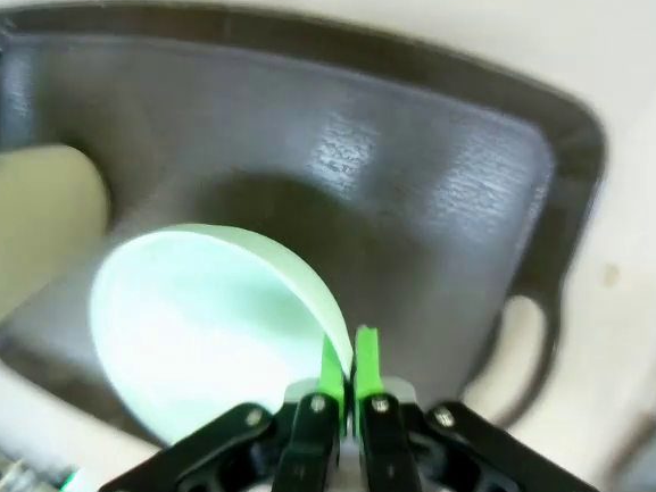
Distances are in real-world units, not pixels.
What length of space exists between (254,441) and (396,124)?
0.482 feet

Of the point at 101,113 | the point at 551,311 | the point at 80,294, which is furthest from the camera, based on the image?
the point at 80,294

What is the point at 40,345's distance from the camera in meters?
0.28

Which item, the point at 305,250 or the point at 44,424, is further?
the point at 44,424

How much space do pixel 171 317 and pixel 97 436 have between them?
10.09 inches

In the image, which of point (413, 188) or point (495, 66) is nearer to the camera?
point (495, 66)

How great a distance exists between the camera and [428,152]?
187 millimetres

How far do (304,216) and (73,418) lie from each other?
0.31 metres

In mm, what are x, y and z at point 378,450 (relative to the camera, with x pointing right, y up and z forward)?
(11, -48, 88)

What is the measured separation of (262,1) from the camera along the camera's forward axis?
0.17m

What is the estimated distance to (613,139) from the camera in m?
0.17

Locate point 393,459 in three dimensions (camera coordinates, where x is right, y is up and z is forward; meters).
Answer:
(0.015, -0.049, 0.085)

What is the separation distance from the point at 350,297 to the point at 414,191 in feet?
0.21

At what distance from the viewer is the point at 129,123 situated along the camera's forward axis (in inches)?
7.99

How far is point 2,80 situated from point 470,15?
29.4cm

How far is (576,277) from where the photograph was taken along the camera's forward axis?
0.20 meters

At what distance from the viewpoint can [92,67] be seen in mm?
195

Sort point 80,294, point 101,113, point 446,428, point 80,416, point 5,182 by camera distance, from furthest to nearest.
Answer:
point 80,416, point 80,294, point 101,113, point 5,182, point 446,428

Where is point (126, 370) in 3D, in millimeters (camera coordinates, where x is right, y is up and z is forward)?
(-91, -56, 166)

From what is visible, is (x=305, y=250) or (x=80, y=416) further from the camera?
(x=80, y=416)

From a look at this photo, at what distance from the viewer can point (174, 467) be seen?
84 mm

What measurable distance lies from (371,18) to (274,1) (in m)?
0.05

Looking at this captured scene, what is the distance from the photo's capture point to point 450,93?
17.3 centimetres
